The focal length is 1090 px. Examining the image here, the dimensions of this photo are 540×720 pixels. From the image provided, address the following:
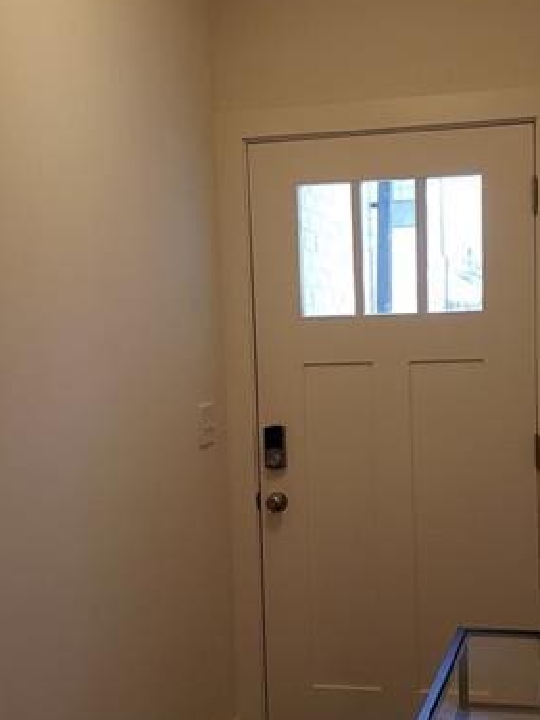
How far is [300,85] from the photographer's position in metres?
3.54

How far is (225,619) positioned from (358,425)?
0.78 metres

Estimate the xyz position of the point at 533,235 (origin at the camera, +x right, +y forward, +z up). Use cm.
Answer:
(81, 334, 39)

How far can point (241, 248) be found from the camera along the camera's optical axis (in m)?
3.62

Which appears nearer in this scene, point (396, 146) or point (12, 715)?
point (12, 715)

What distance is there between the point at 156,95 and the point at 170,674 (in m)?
1.65

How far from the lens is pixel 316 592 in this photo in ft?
11.8

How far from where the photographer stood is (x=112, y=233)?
2.81 metres

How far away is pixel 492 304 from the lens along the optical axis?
11.1 feet

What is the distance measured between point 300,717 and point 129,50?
2.18 m

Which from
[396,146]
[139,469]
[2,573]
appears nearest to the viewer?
[2,573]

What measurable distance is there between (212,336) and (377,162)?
2.52ft

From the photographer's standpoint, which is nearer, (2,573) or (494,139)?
(2,573)

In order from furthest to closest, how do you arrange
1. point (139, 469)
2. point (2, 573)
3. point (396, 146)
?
point (396, 146) > point (139, 469) > point (2, 573)

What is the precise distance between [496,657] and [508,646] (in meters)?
0.07

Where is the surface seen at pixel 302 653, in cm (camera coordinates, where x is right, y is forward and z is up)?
(11, 362, -99)

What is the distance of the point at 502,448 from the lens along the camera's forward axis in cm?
339

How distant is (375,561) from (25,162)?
1.79 metres

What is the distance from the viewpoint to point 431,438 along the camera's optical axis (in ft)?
11.4

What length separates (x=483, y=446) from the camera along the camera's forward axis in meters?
3.41

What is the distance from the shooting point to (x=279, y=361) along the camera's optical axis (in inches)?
142

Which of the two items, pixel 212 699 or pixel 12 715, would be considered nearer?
pixel 12 715

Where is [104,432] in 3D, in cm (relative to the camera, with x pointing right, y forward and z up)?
(-41, 273, -18)
